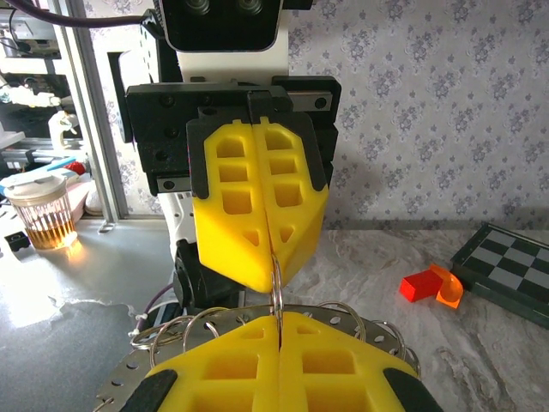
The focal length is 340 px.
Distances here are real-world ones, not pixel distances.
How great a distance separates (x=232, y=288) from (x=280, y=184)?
0.970 ft

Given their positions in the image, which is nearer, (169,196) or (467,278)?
(169,196)

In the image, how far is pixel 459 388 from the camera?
1.325 feet

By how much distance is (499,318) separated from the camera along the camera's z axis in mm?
504

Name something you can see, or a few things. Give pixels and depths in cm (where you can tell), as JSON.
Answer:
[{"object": "silvery band", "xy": [361, 328]}, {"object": "black-and-white checkerboard", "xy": [505, 266], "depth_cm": 54.9}]

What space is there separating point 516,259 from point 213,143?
62.8 cm

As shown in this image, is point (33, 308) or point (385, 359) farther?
point (33, 308)

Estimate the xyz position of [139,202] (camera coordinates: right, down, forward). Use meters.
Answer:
(-0.300, -0.007, 0.735)

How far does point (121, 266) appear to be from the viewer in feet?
1.938

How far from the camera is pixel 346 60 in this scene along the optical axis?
607mm

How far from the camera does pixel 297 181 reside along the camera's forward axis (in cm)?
12.4

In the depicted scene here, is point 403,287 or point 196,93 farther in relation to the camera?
point 403,287

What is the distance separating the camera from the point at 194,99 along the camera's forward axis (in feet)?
0.478

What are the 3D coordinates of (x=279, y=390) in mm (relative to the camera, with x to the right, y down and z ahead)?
(1, 32, 58)

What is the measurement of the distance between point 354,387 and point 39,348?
52.6cm

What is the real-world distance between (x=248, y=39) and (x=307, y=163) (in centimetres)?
5.6

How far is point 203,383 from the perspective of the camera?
0.060 m

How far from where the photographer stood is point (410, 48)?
0.601m
